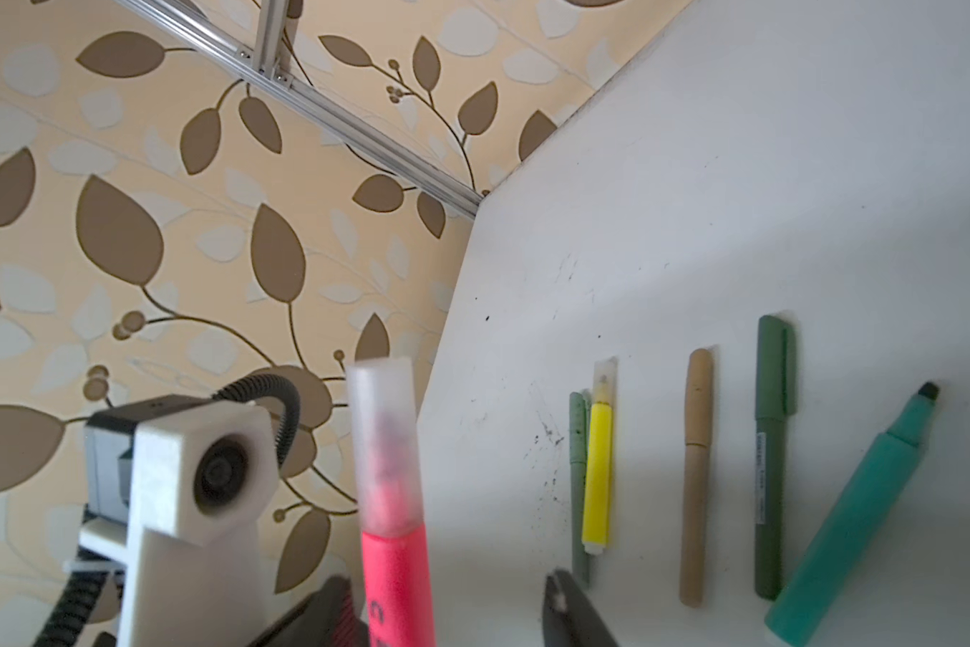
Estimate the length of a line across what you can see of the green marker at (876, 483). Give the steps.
True span: about 12.1 cm
Opposite edges: (781, 639), (937, 385)
Span in pixels = sqrt((937 - 781)^2 + (639 - 385)^2) = 298 px
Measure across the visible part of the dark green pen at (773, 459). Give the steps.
True span: about 13.8 cm
Opposite edges: (770, 600), (777, 317)
Span in pixels = sqrt((777 - 770)^2 + (600 - 317)^2) = 283 px
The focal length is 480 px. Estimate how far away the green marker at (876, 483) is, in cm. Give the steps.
Distance = focal length * true span / span in pixels = 480 * 12.1 / 298 = 19.5 cm
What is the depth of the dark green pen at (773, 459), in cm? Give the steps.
Distance = focal length * true span / span in pixels = 480 * 13.8 / 283 = 23.4 cm
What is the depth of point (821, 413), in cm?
23.8
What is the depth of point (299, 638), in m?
0.077
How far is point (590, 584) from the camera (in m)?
0.320
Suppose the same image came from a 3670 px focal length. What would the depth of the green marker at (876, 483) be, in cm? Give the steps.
Distance = focal length * true span / span in pixels = 3670 * 12.1 / 298 = 149.0 cm
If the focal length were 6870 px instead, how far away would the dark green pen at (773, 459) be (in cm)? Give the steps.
Distance = focal length * true span / span in pixels = 6870 * 13.8 / 283 = 335.0 cm
